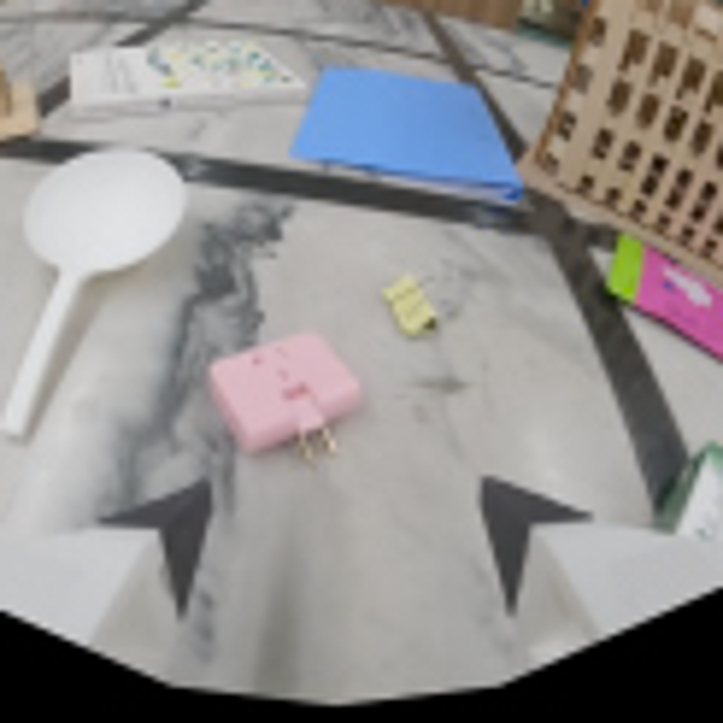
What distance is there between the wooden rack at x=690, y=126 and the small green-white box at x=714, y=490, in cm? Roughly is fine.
37 cm.
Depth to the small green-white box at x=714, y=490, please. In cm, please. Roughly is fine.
22 cm.
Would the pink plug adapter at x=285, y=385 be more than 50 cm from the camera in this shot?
Nope.
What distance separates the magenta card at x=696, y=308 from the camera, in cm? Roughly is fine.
40 cm.
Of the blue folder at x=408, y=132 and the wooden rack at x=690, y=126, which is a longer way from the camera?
The blue folder.
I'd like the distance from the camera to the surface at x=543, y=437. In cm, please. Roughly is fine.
29 cm.
